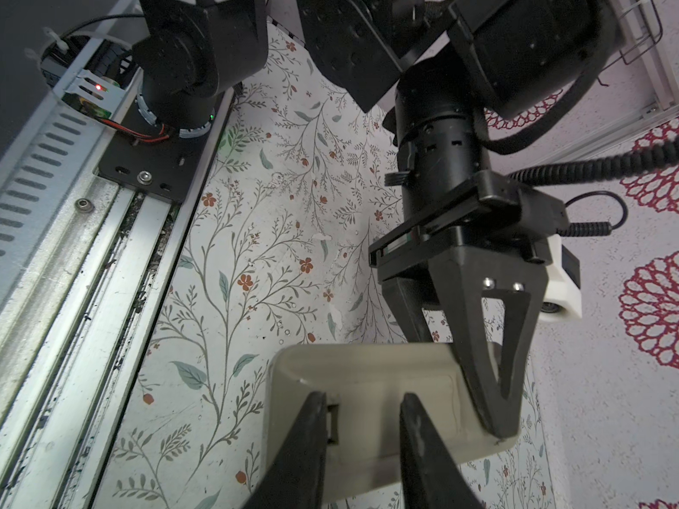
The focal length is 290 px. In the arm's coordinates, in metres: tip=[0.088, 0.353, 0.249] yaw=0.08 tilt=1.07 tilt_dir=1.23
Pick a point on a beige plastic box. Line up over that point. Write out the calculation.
Beige plastic box: pixel (378, 365)
Where the gripper would land: (341, 409)
Offset right in the image ≈ 0.016 m
Offset up in the image ≈ 0.015 m
Image right, in the arm's axes = (cos(yaw), sin(yaw)) = (cos(0.08), sin(0.08)) = (0.997, 0.080)
Image up, in the arm's axes = (-sin(yaw), cos(yaw)) = (-0.080, 0.997)
Move = offset right × image right + offset up × image up = 0.016 × (0.997, 0.080) + 0.015 × (-0.080, 0.997) = (0.015, 0.016) m
New position = tip + move = (0.088, 0.353) + (0.015, 0.016) = (0.103, 0.369) m
Length of the move = √(0.015² + 0.016²) = 0.022 m
Lined up before moving (within 0.02 m)? 0.022 ≥ 0.02, so no
